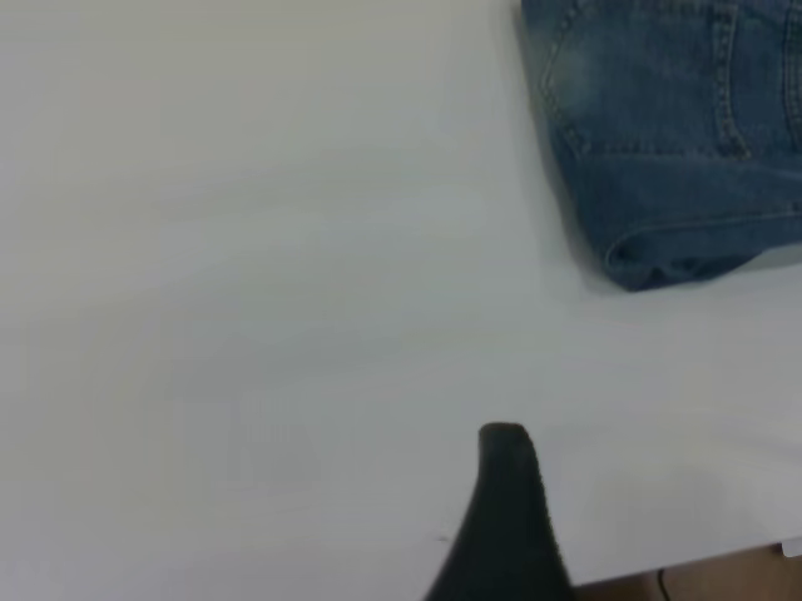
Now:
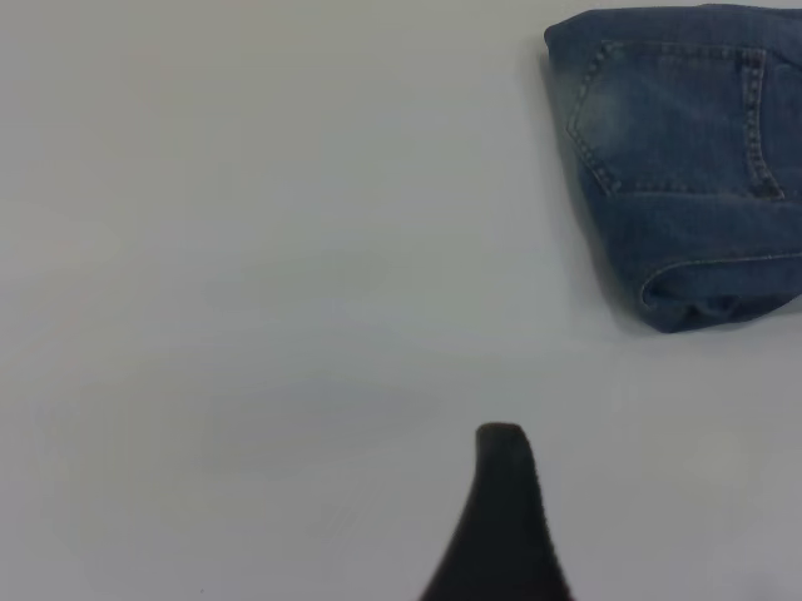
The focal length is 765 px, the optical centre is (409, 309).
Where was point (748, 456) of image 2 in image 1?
[706, 411]
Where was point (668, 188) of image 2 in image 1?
[637, 149]
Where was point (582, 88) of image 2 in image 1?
[554, 45]
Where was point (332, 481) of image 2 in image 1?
[312, 444]
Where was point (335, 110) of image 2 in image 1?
[307, 70]
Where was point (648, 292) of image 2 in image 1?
[614, 255]
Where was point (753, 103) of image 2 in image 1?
[724, 59]
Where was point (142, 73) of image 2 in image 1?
[110, 33]
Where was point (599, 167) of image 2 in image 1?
[570, 128]
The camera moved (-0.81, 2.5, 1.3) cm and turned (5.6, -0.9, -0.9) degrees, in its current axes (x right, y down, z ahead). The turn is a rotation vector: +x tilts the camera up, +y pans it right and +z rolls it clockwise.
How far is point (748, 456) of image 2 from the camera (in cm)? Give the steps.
In image 1: (706, 411)
Lens distortion: small
Without the rotation = (706, 411) rotated by (-5.6, 0.9, 0.9) degrees = (723, 494)
Parallax in y = 494 - 456 = 38 px
Pixels from centre = 494 - 309 = 185 px
Depth = (focal length · move down - pixels from centre · move ahead) / parallax = (765 · 2.5 - 185 · 1.3) / 38 = (1912.5 - 240.5) / 38 = 1672 / 38 = 44.0 cm
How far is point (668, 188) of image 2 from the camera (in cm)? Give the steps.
In image 1: (637, 149)
Lens distortion: small
Without the rotation = (637, 149) rotated by (-5.6, 0.9, 0.9) degrees = (648, 229)
Parallax in y = 229 - 188 = 41 px
Pixels from centre = 229 - 309 = -80 px
Depth = (focal length · move down - pixels from centre · move ahead) / parallax = (765 · 2.5 - (-80) · 1.3) / 41 = (1912.5 - (-104)) / 41 = 2016.5 / 41 = 49.2 cm
